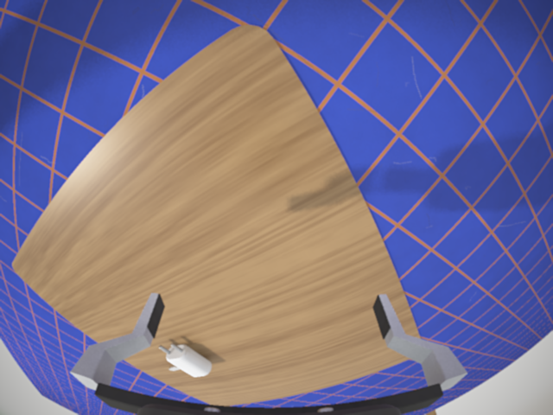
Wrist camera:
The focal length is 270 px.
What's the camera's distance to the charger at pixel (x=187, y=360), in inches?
The charger at pixel (x=187, y=360) sits about 9.6in away.
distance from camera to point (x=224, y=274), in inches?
Point (x=224, y=274) sits about 7.7in away.
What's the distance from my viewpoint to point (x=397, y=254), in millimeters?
That's 192mm.
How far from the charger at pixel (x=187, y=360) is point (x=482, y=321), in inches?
~14.8in
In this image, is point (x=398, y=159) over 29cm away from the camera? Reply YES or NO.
NO
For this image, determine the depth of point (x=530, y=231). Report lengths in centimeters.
It's about 18.7cm away.
